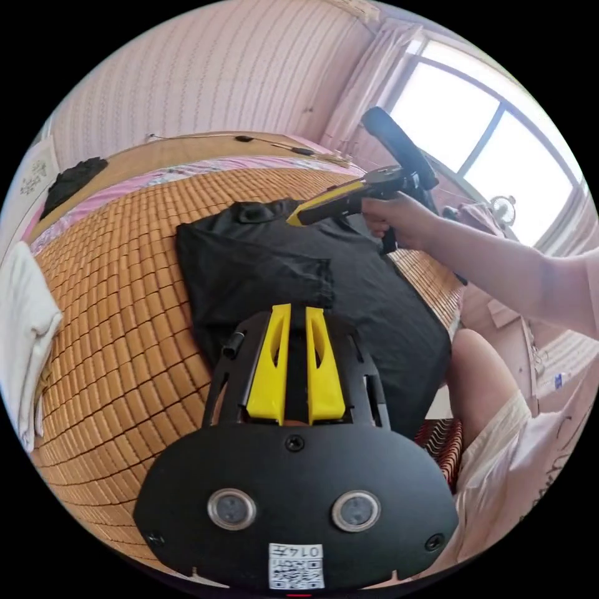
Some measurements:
Pixel 360,367 nearer to the lens than pixel 208,195? Reply YES or NO.
Answer: YES.
Which is at a greater distance from the camera, pixel 404,258 or pixel 359,377?
Answer: Pixel 404,258.
Any idea how far pixel 404,258 is from pixel 208,195 in inches?
Answer: 22.9 inches.
